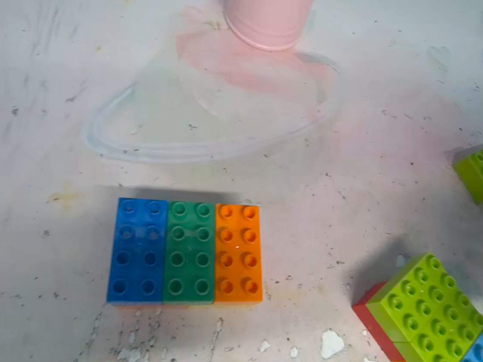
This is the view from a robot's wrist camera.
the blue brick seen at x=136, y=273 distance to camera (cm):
18.0
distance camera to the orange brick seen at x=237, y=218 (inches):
8.1
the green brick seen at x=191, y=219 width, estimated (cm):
3.2
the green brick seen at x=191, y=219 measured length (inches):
2.5
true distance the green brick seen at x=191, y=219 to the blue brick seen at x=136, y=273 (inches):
1.9
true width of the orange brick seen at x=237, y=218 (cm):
3.0
